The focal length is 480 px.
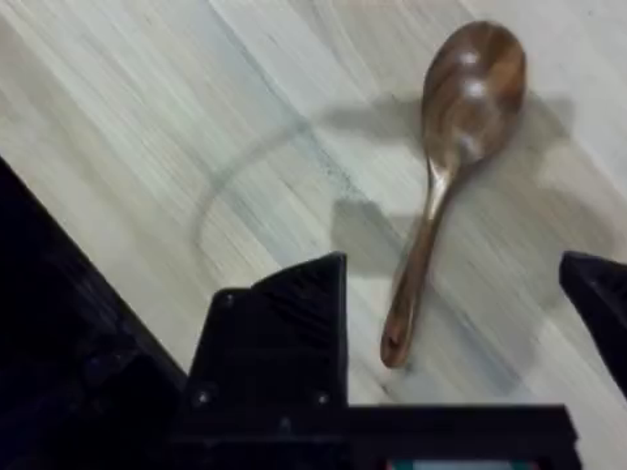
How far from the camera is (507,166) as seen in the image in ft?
1.102

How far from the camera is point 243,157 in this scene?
383mm

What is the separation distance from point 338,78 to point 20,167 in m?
0.289

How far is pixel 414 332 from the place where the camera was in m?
0.367

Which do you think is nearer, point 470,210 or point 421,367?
point 470,210

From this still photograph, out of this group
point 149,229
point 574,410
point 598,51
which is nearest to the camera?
point 598,51

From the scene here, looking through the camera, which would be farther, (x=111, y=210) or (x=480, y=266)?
(x=111, y=210)

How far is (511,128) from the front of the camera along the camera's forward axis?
1.079ft

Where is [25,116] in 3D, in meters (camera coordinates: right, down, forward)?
(-0.244, -0.101, 0.424)

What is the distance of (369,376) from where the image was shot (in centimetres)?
38.1

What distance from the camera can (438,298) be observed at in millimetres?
359

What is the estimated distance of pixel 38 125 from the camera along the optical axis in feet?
1.386

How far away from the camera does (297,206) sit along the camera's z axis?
0.378 metres

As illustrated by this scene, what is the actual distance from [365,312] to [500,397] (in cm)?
12.3

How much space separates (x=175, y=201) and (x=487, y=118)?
0.830ft

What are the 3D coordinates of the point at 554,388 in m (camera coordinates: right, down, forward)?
(0.181, 0.115, 0.345)

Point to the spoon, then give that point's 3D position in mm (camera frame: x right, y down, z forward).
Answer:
(456, 170), at (103, -47, 337)

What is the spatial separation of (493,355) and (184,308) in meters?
0.255
